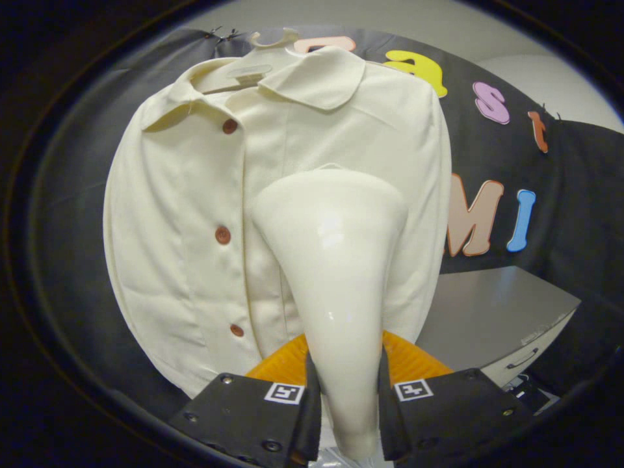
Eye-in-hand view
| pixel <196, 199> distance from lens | 16 centimetres |
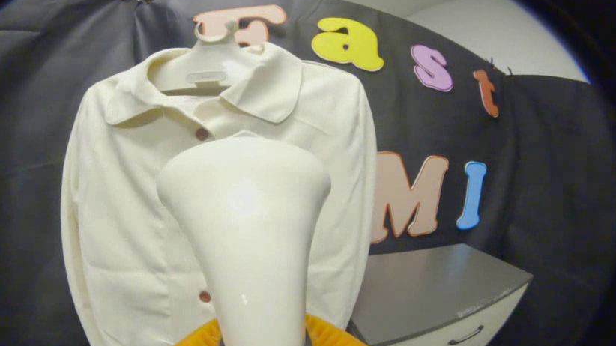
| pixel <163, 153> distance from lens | 24 centimetres |
